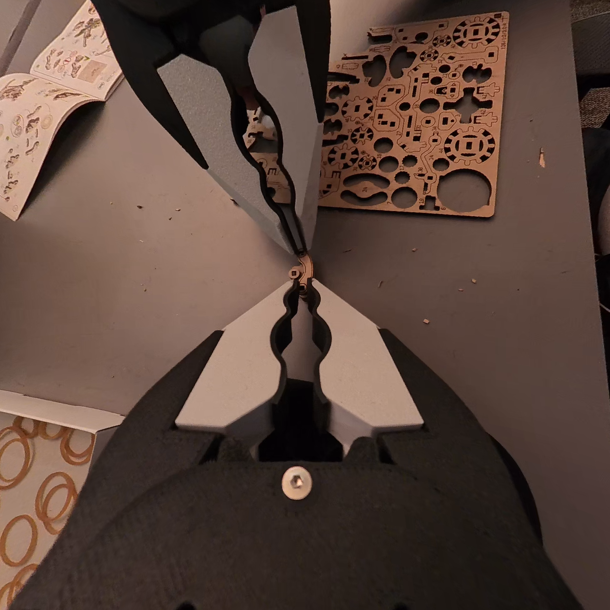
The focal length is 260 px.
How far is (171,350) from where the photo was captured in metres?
0.182

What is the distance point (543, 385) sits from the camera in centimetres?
13.3

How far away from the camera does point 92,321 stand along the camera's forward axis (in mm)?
201

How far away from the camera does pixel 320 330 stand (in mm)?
102

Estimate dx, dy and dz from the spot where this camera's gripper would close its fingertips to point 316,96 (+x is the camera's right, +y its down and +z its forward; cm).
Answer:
(0.6, -8.2, -3.5)

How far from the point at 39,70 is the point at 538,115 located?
502 mm

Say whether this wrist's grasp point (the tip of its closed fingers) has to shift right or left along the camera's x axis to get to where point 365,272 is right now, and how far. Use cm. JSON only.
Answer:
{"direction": "right", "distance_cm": 4.0}

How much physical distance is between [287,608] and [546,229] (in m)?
0.205

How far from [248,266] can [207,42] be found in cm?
11.6

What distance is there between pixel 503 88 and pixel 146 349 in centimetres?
30.7

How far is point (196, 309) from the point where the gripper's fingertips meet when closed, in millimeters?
86

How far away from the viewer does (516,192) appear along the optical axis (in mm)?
160

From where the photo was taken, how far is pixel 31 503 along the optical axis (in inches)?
6.81

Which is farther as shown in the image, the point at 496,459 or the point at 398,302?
the point at 398,302

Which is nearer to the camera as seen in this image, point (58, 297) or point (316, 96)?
point (316, 96)

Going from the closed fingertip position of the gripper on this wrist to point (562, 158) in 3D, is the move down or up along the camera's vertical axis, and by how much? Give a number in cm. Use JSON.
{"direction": "up", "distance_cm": 7.7}

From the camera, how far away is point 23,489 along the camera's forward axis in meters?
0.177

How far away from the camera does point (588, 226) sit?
0.482ft

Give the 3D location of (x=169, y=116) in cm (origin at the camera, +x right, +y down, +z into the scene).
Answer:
(-6.3, -8.7, 11.8)

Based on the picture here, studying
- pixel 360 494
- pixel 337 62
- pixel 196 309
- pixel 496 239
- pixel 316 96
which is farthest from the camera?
pixel 337 62

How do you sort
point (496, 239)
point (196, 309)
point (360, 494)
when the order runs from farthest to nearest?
point (196, 309)
point (496, 239)
point (360, 494)

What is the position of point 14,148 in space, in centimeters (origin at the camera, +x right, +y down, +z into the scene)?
(-29.1, -15.7, 25.7)

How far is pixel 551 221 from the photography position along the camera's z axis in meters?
0.152

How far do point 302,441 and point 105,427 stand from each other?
4.49 inches

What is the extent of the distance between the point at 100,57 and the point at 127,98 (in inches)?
3.14

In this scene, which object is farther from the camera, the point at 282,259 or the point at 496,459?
the point at 282,259

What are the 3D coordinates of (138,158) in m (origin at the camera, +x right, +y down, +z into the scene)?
(-0.152, -0.134, 0.234)
